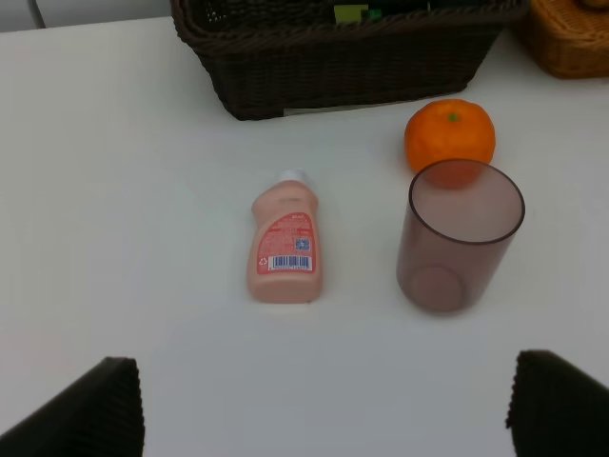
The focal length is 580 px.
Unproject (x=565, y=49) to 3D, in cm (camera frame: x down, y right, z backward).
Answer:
(-16.9, 23.6, -53.7)

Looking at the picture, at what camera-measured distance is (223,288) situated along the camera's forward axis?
0.42 m

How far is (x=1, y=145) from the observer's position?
50.6 centimetres

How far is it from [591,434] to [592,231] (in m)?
0.41

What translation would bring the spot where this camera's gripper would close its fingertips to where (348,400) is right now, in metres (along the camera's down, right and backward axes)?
(0.079, 0.022, -0.252)

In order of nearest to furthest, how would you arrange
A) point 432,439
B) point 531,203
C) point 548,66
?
point 432,439
point 531,203
point 548,66

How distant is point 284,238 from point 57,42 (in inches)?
14.10

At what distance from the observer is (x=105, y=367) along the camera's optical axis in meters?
0.11

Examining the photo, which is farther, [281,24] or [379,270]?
[281,24]

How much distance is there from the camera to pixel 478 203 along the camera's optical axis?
1.264 ft

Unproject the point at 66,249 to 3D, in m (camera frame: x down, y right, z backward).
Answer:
(0.013, -0.185, -0.442)

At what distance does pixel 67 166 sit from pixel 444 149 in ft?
1.03

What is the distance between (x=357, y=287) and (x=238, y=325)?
0.301 ft

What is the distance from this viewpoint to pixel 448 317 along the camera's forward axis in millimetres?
415

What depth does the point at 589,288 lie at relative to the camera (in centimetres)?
43.0

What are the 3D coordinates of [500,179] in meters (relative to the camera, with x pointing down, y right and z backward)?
(-0.033, 0.120, -0.367)

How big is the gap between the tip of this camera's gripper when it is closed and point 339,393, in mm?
266

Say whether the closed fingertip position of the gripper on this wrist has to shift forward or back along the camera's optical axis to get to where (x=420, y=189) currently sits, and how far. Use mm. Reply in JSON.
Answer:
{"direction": "forward", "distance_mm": 249}

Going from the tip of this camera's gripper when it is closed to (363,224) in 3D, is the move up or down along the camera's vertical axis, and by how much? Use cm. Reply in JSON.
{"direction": "up", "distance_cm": 3.7}

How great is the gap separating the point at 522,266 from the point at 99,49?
0.46 metres

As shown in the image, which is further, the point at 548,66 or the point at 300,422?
the point at 548,66

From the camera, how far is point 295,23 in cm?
61.1

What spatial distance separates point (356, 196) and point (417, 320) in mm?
121

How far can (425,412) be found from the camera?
37.3cm

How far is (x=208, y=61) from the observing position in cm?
47.1

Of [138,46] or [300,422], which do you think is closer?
[300,422]

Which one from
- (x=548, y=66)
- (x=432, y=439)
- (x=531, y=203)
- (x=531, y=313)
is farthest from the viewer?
(x=548, y=66)
